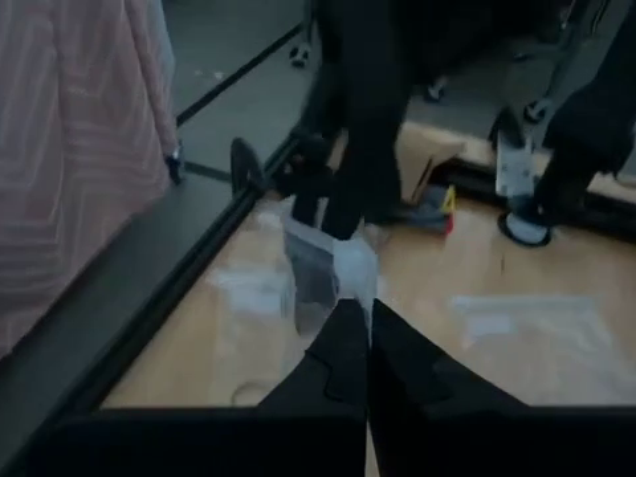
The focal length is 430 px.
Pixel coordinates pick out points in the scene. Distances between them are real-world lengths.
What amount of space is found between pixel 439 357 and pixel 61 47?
3.698 feet

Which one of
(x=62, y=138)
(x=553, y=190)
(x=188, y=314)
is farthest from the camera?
(x=62, y=138)

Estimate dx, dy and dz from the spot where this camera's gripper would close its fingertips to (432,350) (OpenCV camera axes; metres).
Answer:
(0.009, 0.000, -0.033)

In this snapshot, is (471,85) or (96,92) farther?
(471,85)

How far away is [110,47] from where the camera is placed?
102.8 cm

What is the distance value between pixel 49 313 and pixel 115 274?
0.670 ft

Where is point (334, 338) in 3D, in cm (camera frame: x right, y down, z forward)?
(0.3, 1.9, 8.2)

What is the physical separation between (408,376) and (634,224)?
1.989 feet

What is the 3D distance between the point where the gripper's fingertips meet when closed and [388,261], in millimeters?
375

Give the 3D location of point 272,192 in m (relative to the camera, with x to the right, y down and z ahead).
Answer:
(-0.057, -0.058, 0.544)

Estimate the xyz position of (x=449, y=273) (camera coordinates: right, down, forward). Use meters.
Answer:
(0.146, 0.039, 0.472)

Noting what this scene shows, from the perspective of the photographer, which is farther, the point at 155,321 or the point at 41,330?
the point at 41,330

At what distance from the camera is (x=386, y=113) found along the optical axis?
5.57 inches

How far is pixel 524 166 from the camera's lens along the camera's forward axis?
2.014ft

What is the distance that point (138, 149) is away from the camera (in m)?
1.204

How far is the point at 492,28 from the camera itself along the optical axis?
13.9cm

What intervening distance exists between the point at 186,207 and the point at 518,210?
4.301 feet

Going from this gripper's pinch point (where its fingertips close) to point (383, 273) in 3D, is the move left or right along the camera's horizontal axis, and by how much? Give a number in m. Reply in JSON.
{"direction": "right", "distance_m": 0.059}

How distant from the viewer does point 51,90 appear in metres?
0.921

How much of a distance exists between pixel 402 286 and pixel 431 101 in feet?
7.539

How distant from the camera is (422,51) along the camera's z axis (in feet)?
0.451

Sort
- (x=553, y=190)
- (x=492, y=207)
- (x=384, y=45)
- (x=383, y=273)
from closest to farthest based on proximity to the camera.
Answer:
1. (x=384, y=45)
2. (x=383, y=273)
3. (x=553, y=190)
4. (x=492, y=207)

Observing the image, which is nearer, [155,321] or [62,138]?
[155,321]

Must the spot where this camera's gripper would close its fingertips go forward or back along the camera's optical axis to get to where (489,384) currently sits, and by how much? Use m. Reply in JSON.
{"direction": "back", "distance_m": 0.045}

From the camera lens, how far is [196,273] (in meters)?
0.431

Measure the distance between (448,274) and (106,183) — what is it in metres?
1.046

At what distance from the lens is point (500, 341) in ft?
1.340
